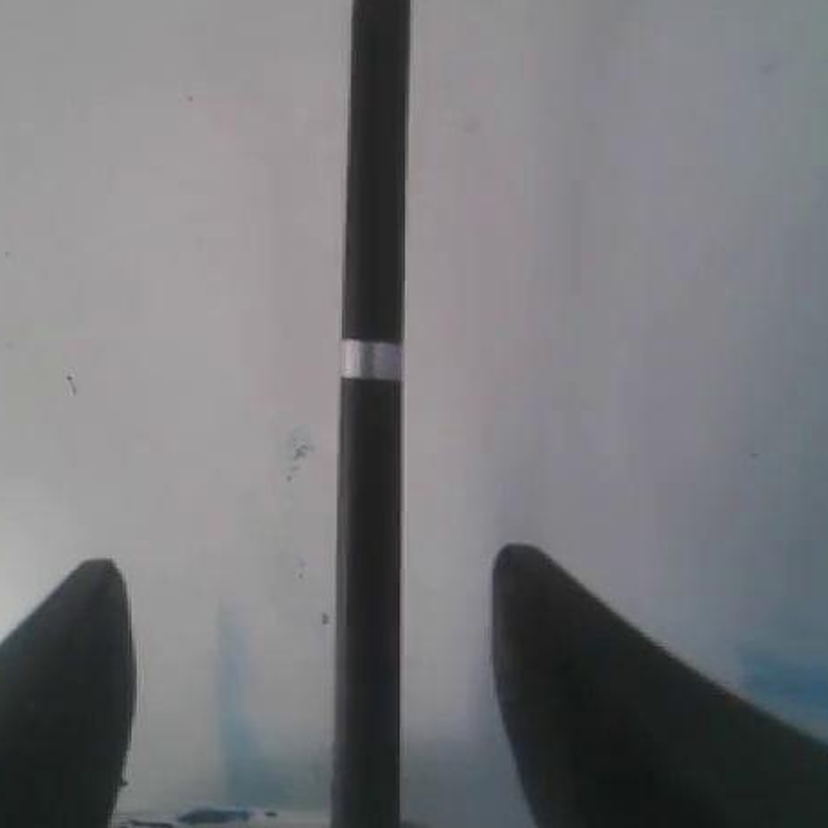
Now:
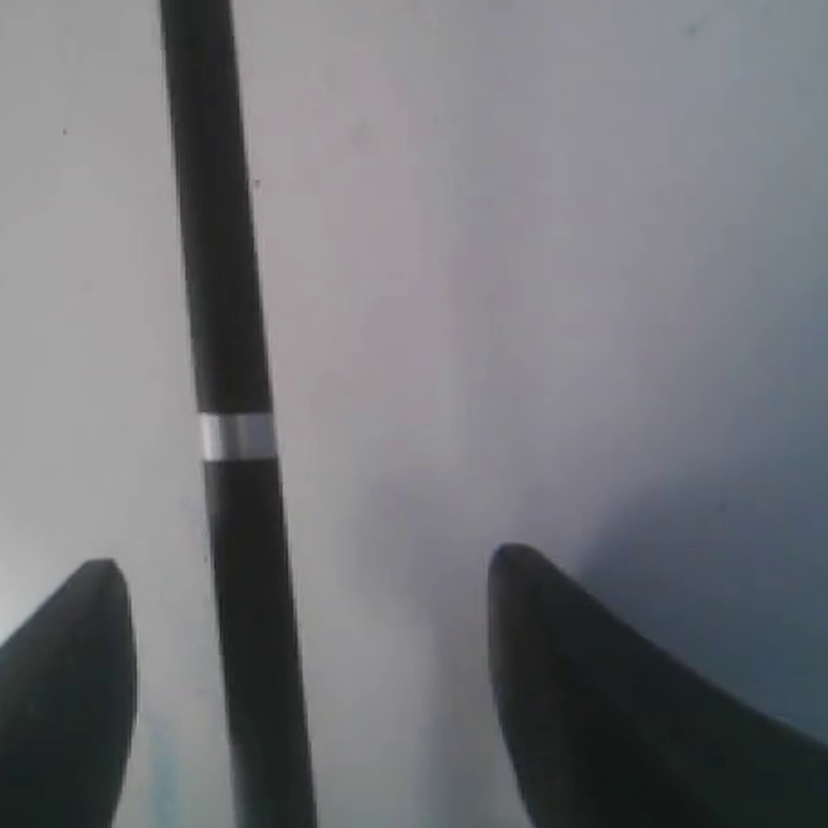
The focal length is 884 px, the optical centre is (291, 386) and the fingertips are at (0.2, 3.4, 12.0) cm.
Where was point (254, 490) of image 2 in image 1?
[381, 405]
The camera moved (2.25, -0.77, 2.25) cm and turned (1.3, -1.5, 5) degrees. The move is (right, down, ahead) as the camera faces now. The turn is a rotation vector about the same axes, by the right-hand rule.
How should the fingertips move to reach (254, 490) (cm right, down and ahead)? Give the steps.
Same point in image 1: (381, 405)
Lens distortion: small
Without the rotation = (381, 405) rotated by (-1.3, 1.5, -5) degrees = (407, 416)
Shift in x = 407 − 254 = 153 px
Pixels from centre = 407 − 291 = 116 px
Depth = (focal length × move right − pixels from centre × move ahead) / shift = (884 × 2.25 − 116 × 2.25) / 153 = (1989 − 261) / 153 = 1728 / 153 = 11.3 cm
Right of the camera = (x − centre x) × depth / focal length = (254 − 291) × 11.3 / 884 = -0.5 cm
Down from the camera = (y − centre y) × depth / focal length = (490 − 386) × 11.3 / 884 = 1.3 cm
Offset = (right, down, depth) − fingertips = (-0.5, 1.3, 11.3) − (0.2, 3.4, 12.0) = (-0.7, -2.1, -0.7) cm
Between the fingers? no
